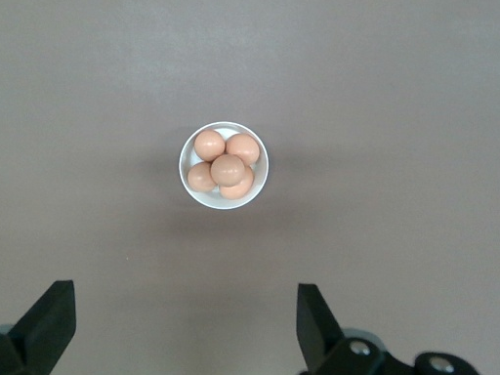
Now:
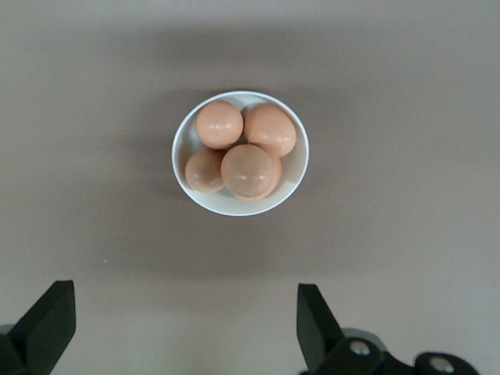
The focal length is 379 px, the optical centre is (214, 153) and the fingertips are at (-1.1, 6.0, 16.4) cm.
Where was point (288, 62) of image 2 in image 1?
[254, 108]
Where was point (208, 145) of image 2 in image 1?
[202, 157]
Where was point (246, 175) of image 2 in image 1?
[226, 169]
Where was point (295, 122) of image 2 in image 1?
[258, 142]
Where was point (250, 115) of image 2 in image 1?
[230, 140]
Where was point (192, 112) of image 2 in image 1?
[192, 136]
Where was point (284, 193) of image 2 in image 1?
[255, 191]
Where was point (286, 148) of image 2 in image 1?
[253, 158]
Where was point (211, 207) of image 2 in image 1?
[205, 202]
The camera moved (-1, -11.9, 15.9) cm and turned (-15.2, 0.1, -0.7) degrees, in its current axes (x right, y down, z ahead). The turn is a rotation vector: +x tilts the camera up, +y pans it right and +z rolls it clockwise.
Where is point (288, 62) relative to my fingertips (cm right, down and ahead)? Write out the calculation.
Match in image 1: (254, 108)
Lens distortion: small
Without the rotation = (254, 108) rotated by (15.2, -0.1, 0.7) degrees = (257, 1)
Parallax in y = 1 - 62 = -61 px
Pixels from centre = 1 - 153 = -152 px
Depth = (focal length * move down - pixels from centre * move ahead) / parallax = (379 * (-11.9) - (-152) * 15.9) / (-61) = (-4510.1 - (-2416.8)) / (-61) = -2093.3 / (-61) = 34.3 cm
Right of the camera = (x - centre x) * depth / focal length = (288 - 214) * 34.3 / 379 = 6.7 cm
Down from the camera = (y - centre y) * depth / focal length = (62 - 153) * 34.3 / 379 = -8.2 cm
From the fingertips = (right, down, depth) - fingertips = (6.7, -8.2, 34.3) - (-1.1, 6.0, 16.4) = (7.8, -14.2, 17.9) cm
Between the fingers? no
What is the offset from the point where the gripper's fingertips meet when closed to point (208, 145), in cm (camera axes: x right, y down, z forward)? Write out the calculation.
Match in image 1: (202, 157)
Lens distortion: small
Without the rotation = (202, 157) rotated by (15.2, -0.1, 0.7) degrees = (202, 54)
Parallax in y = 54 - 145 = -91 px
Pixels from centre = 54 - 153 = -99 px
Depth = (focal length * move down - pixels from centre * move ahead) / parallax = (379 * (-11.9) - (-99) * 15.9) / (-91) = (-4510.1 - (-1574.1)) / (-91) = -2936 / (-91) = 32.3 cm
Right of the camera = (x - centre x) * depth / focal length = (208 - 214) * 32.3 / 379 = -0.5 cm
Down from the camera = (y - centre y) * depth / focal length = (145 - 153) * 32.3 / 379 = -0.7 cm
From the fingertips = (right, down, depth) - fingertips = (-0.5, -0.7, 32.3) - (-1.1, 6.0, 16.4) = (0.6, -6.7, 15.9) cm
Between the fingers? no
